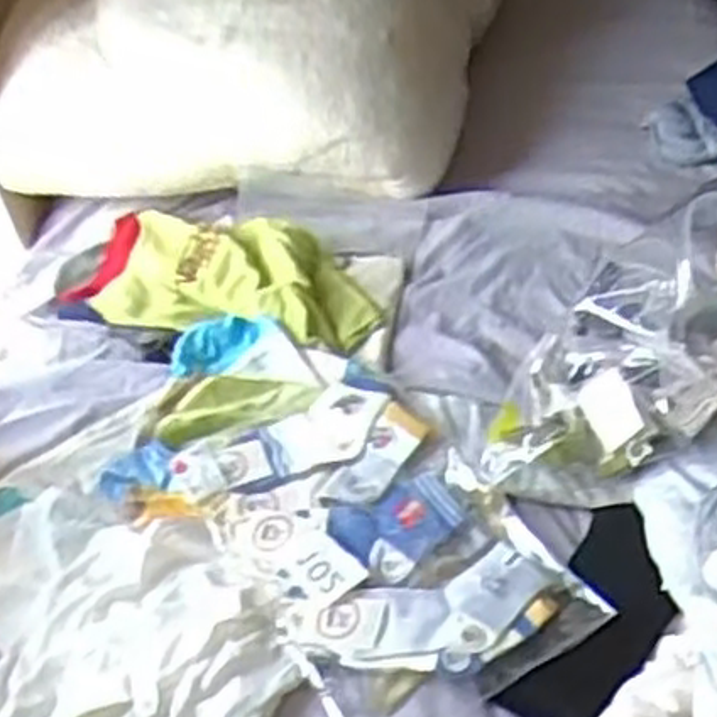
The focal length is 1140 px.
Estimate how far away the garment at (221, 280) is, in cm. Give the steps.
Opposite edges: (72, 288), (381, 325)
Real size ~ 35.0 cm
Size in the image = sqrt((381 - 72)**2 + (325 - 288)**2) = 311 px
Depth = focal length * real size / size in the image = 1140 * 35.0 / 311 = 128.3 cm
